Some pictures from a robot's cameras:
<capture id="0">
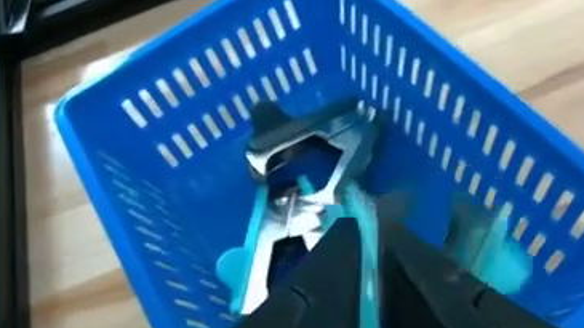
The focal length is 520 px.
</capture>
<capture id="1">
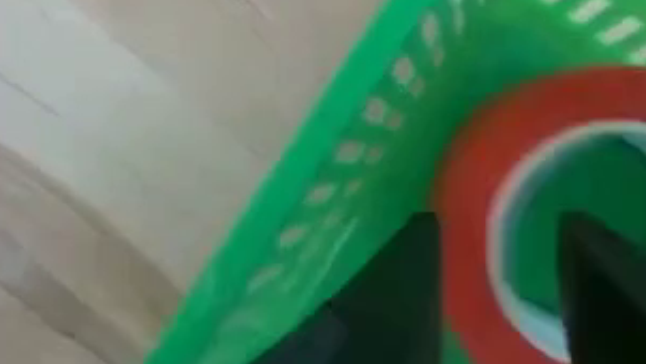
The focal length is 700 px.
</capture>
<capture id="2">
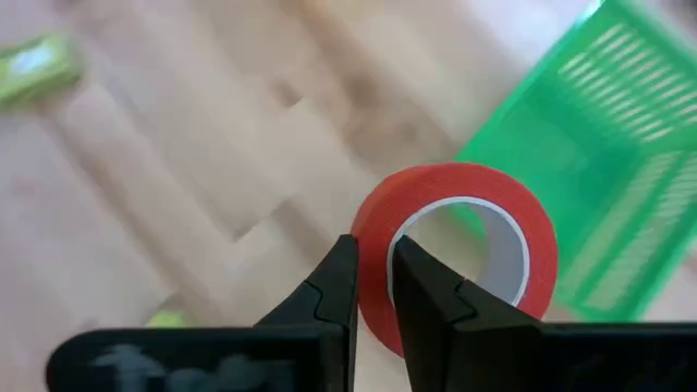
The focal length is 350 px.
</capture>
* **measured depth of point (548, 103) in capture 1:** 11 cm.
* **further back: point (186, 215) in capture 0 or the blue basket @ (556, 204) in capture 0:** Point (186, 215) in capture 0.
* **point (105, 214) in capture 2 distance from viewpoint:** 21 cm.
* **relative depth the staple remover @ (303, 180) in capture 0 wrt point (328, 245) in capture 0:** 8 cm.
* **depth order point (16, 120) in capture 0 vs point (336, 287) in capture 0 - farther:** Point (16, 120) in capture 0.
